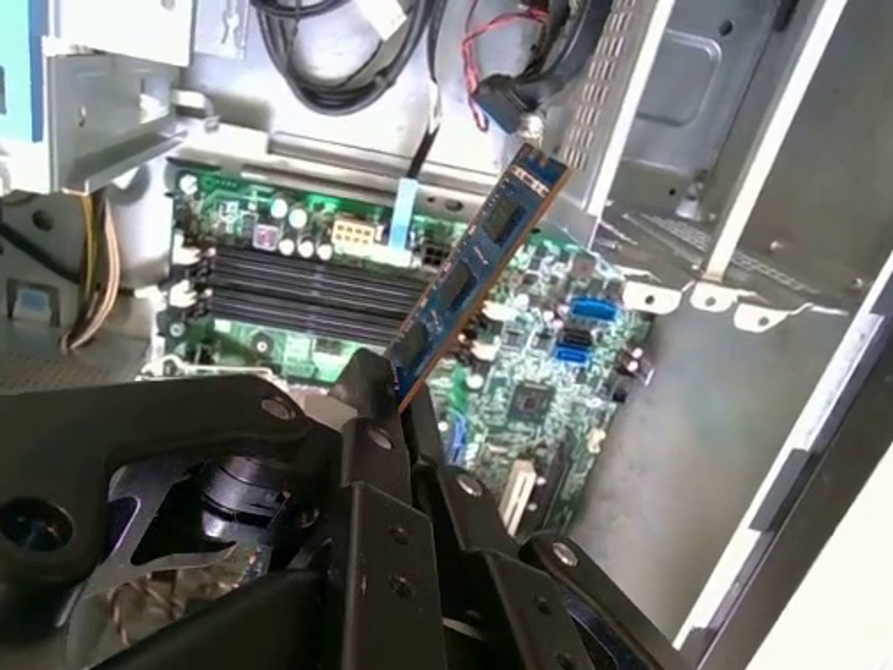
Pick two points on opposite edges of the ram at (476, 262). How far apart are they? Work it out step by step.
Real size ≈ 5.3 cm
Edge pixels: (396, 383), (547, 157)
Apparent size = √((547 - 396)² + (383 - 157)²) = 272 px
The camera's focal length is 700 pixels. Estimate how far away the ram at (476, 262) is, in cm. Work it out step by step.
Distance from the camera = focal length × real size / apparent size = 700 × 5.3 / 272 = 13.6 cm
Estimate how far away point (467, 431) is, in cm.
38.5
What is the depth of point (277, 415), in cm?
11.4
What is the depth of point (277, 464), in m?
0.111
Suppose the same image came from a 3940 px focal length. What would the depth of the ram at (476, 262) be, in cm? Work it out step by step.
Distance from the camera = focal length × real size / apparent size = 3940 × 5.3 / 272 = 76.8 cm
